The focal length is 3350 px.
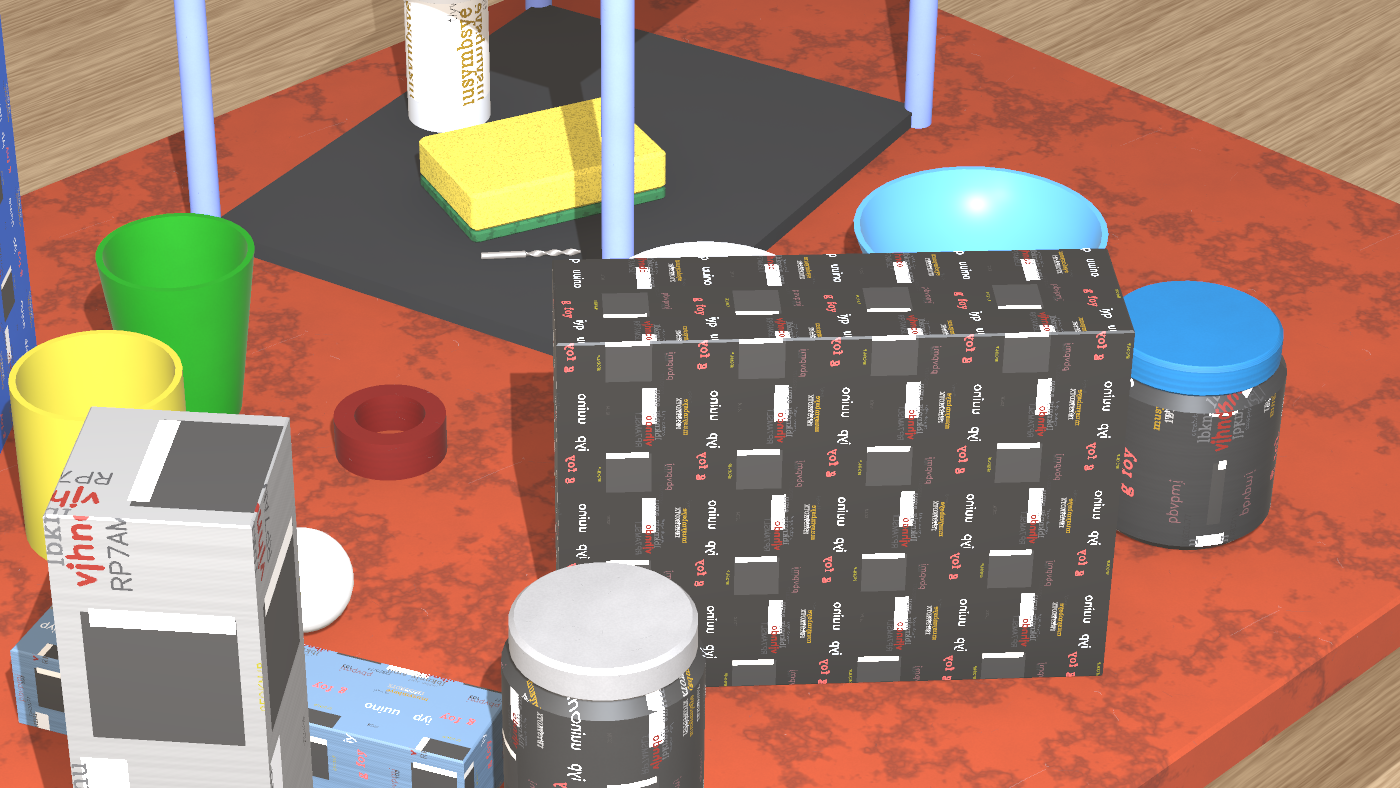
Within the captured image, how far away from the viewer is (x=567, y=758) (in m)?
1.216

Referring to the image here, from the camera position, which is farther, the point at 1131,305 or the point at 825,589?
the point at 1131,305

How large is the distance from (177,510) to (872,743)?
343mm

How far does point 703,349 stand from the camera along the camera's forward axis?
128.2cm

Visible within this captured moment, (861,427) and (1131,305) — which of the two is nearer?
(861,427)

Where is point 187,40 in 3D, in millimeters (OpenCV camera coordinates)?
(-245, -169, 1605)

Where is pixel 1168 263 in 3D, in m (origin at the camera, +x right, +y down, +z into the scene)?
(0.233, -0.065, 1.666)

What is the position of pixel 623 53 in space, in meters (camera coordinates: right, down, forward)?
(-0.034, -0.150, 1.472)

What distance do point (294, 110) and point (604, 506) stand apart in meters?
0.545

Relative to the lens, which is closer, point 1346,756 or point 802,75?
point 802,75

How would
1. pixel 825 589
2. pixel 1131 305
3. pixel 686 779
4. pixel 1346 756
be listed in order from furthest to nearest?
pixel 1346 756 → pixel 1131 305 → pixel 825 589 → pixel 686 779

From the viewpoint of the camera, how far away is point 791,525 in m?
1.328

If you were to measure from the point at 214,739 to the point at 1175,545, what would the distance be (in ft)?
1.556

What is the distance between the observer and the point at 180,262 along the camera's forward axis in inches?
60.48

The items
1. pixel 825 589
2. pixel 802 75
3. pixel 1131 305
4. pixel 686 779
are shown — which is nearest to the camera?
pixel 686 779

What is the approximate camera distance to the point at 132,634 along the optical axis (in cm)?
114.0

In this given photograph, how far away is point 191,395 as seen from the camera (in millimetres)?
1509

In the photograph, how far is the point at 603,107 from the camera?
1489mm

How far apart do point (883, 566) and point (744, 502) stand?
0.065 meters

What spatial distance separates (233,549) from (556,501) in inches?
10.16

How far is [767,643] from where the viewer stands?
1.359 m

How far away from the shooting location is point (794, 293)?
131.1 centimetres

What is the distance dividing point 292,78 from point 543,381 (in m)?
2.146
